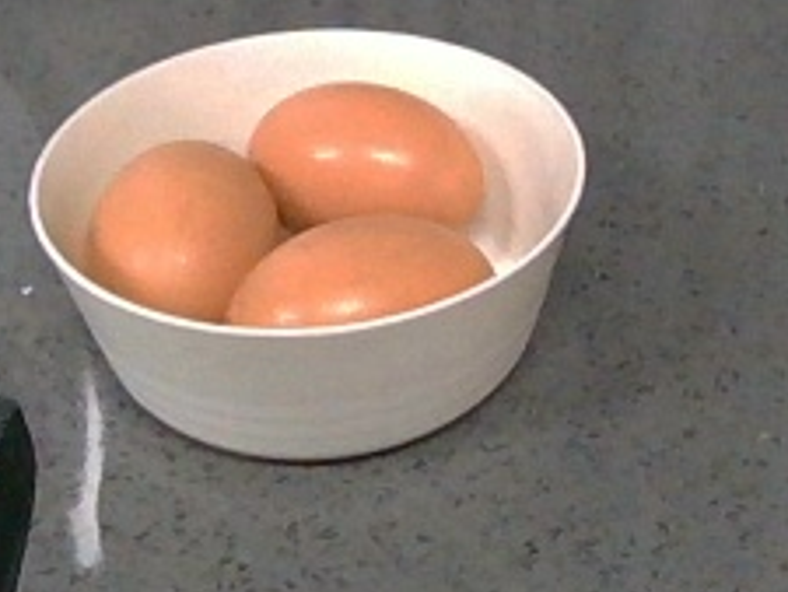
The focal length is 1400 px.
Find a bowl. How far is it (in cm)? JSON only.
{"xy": [351, 390], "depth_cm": 26.3}
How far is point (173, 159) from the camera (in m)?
0.305
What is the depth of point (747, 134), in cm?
39.6
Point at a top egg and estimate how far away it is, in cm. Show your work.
Pixel: (341, 152)
Endpoints: (250, 154), (474, 154)
Span in pixels = 474 - 250 = 224 px
True span ≈ 5.1 cm
Distance = focal length · true span / span in pixels = 1400 · 5.1 / 224 = 31.9 cm
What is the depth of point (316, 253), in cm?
27.4
